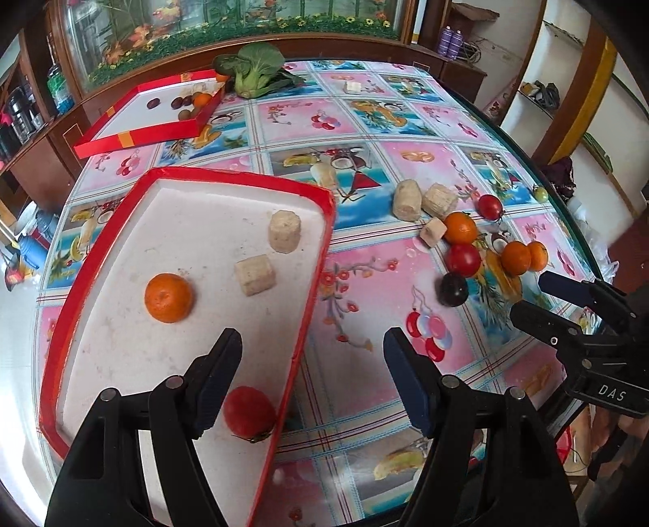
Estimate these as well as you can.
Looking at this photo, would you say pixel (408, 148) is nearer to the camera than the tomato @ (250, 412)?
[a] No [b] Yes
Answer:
[a] No
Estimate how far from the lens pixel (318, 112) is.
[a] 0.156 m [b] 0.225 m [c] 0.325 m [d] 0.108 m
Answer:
[c] 0.325 m
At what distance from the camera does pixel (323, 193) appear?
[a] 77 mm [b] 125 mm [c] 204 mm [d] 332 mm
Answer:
[c] 204 mm
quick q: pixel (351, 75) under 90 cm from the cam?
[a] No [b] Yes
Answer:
[b] Yes
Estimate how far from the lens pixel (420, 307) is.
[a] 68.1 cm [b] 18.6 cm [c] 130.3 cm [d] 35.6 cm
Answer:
[b] 18.6 cm
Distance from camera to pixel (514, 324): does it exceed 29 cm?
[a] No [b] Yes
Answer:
[a] No
